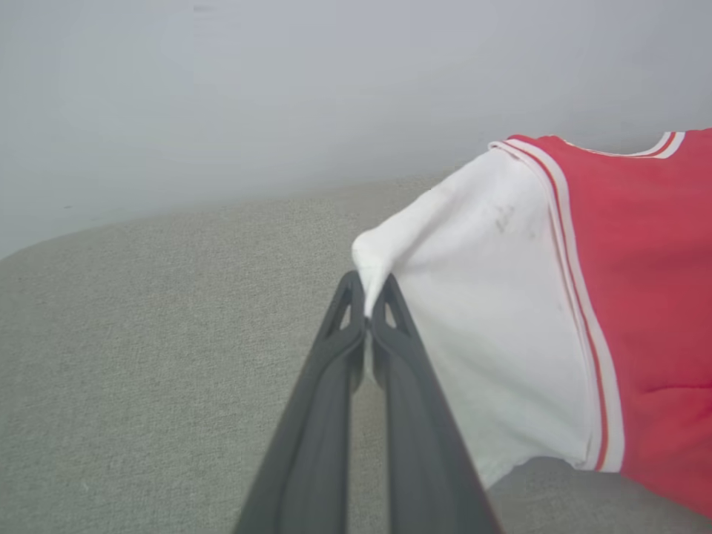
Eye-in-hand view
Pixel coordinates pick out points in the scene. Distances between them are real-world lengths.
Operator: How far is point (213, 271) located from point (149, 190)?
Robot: ~30 centimeters
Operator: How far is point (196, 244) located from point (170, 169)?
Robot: ~22 centimeters
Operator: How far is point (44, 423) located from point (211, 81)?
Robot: ~39 centimeters
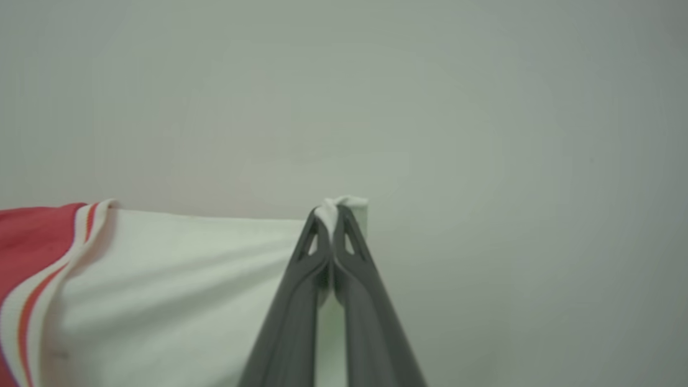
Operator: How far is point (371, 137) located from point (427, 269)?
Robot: ~11 centimeters
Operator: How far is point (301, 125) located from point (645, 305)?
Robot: ~32 centimeters
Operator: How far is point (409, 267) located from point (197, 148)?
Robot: ~18 centimeters
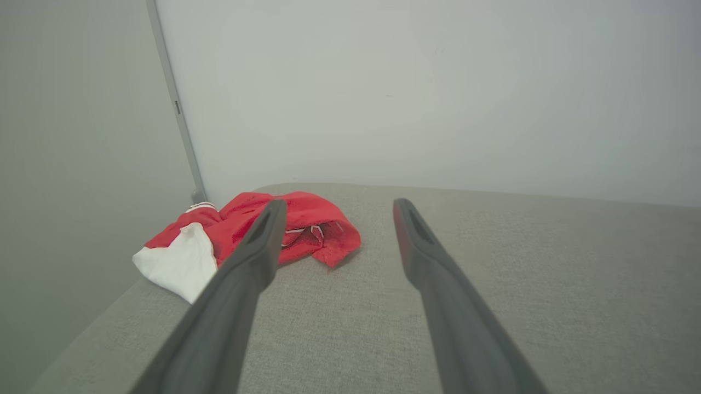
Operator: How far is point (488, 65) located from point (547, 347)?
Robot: ~54 centimeters
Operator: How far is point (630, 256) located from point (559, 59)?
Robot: ~42 centimeters
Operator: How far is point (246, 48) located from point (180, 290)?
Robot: ~60 centimeters
